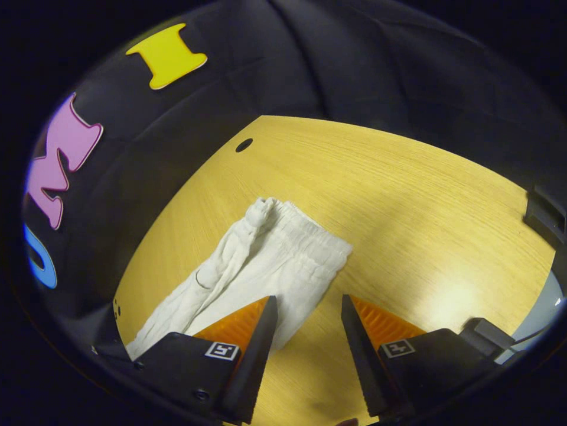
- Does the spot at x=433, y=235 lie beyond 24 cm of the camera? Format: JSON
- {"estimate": false}
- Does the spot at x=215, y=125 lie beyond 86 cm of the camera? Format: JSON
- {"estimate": false}
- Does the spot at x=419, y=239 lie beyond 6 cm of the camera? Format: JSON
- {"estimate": true}
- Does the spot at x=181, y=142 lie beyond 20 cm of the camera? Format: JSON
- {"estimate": true}
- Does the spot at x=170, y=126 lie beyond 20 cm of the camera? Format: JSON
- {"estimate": true}
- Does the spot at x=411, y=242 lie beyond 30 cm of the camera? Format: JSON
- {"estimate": false}
